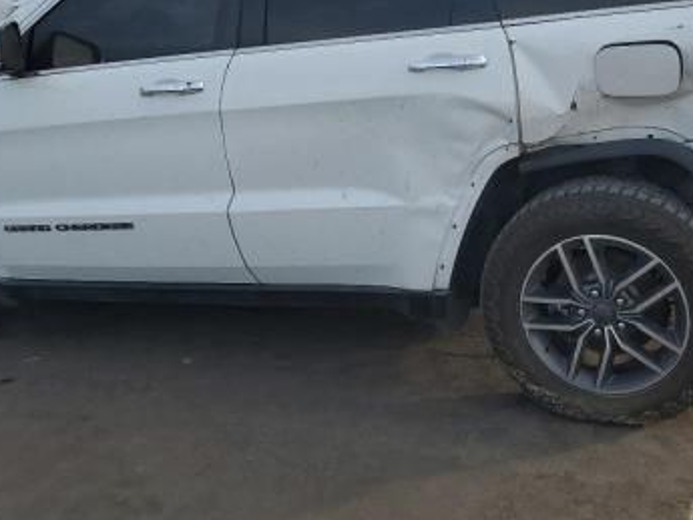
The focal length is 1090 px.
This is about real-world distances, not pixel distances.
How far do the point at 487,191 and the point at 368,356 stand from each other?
1076 mm

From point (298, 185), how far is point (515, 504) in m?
1.34

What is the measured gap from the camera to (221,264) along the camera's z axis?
4136 mm

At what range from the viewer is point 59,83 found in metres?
4.28

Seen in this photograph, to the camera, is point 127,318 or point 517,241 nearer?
point 517,241

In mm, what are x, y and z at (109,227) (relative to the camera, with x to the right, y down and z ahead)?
(-918, -127, 4281)

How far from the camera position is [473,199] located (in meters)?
3.66

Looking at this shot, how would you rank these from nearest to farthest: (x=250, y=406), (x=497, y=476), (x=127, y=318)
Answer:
1. (x=497, y=476)
2. (x=250, y=406)
3. (x=127, y=318)

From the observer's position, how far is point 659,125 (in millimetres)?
3413

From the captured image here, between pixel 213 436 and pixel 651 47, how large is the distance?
199cm

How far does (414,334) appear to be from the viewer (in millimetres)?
4629

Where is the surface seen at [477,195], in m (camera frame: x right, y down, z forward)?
(0.44, -0.22, 3.65)

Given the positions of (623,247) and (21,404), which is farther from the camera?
(21,404)

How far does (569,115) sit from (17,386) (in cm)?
247

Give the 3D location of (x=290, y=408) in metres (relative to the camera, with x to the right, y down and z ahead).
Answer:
(-0.20, 0.54, 4.06)

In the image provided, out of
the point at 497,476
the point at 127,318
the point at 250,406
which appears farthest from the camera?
the point at 127,318

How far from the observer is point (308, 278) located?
403 centimetres

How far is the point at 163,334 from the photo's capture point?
4.91 metres

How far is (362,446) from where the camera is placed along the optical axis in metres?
3.73

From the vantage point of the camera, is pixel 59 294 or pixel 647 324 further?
pixel 59 294

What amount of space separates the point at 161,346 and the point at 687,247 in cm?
235

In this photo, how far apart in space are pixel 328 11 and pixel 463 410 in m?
1.50

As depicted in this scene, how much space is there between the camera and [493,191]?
12.1 ft
